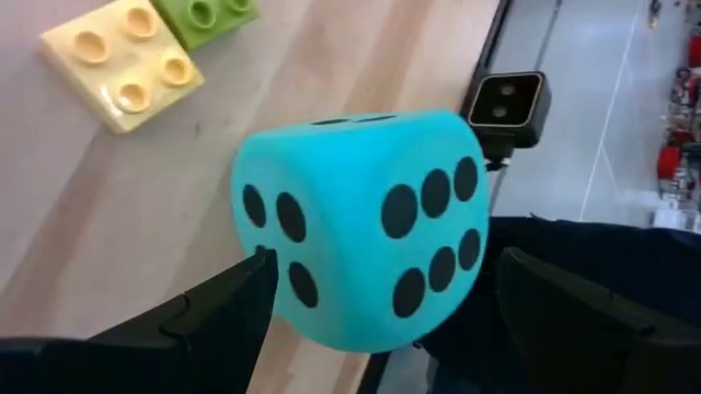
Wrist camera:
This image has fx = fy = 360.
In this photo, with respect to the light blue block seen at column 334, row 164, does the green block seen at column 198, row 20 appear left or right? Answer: Left.
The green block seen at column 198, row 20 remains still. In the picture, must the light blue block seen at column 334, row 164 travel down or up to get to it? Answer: Up.
